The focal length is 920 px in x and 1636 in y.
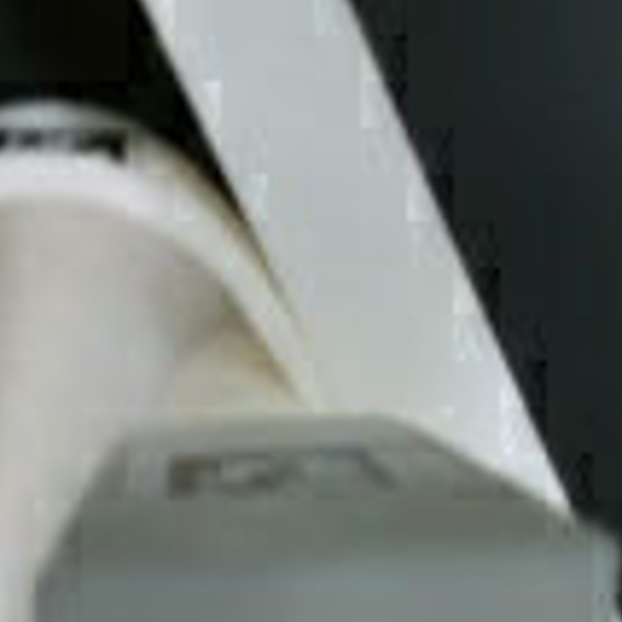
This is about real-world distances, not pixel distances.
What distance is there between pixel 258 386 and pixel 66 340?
0.106ft

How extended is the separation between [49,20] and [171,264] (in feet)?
0.095

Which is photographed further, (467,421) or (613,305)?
(613,305)

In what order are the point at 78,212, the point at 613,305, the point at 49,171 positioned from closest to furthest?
the point at 49,171, the point at 78,212, the point at 613,305

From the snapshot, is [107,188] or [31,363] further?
[31,363]

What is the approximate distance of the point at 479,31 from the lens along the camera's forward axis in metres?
0.156

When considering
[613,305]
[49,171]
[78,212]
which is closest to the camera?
[49,171]

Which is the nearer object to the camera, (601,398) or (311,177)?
(311,177)

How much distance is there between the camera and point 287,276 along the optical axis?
0.125 metres

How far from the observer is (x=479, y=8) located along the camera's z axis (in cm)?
15.6

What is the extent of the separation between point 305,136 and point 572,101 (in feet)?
0.194

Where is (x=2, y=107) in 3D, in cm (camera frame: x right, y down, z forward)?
(-4.9, -1.8, 14.2)

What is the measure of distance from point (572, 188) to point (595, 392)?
0.022 meters

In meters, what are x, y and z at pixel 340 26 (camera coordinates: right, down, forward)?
(0.004, -0.021, 0.122)

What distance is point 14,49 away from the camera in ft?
0.464

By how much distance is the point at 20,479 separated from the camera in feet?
0.473

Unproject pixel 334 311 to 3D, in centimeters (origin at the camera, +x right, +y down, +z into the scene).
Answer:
(0.3, 0.0, 12.7)

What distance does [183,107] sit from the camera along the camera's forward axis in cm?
14.7

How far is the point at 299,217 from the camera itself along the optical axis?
124 mm

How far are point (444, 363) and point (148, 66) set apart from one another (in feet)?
0.177

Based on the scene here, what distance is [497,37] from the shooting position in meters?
0.157

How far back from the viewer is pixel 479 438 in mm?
133

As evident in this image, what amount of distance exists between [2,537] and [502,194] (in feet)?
0.295
